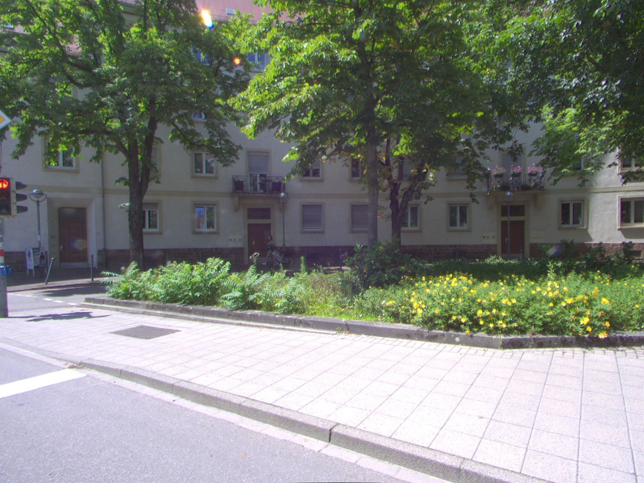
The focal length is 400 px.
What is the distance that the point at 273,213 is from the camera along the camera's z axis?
77.7ft

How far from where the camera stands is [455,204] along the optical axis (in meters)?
23.9

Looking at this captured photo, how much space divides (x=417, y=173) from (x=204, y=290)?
46.6 ft

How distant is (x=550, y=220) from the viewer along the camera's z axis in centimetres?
2271

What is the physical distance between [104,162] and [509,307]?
70.8 ft

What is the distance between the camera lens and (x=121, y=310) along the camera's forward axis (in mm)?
9223

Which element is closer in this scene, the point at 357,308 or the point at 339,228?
the point at 357,308

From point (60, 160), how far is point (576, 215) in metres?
28.2

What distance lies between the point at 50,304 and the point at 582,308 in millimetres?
11991

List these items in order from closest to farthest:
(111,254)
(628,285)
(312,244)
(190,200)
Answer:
(628,285) → (111,254) → (190,200) → (312,244)

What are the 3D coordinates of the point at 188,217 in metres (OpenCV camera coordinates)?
(-7.50, -1.27, 22.53)

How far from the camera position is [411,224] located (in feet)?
81.0

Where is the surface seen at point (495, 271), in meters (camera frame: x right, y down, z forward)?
(3.88, 0.65, 8.70)

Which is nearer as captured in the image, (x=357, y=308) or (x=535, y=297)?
(x=535, y=297)

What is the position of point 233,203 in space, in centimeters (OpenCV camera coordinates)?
(-513, -213, 2322)

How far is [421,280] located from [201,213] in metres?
19.0

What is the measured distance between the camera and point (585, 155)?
748 inches

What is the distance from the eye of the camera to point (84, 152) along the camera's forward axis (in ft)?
67.8

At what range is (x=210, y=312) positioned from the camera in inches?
303

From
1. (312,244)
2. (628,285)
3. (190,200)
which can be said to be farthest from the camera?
(312,244)

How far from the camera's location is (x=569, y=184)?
22.4m

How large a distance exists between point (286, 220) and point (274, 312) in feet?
55.5

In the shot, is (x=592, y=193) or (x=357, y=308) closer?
(x=357, y=308)
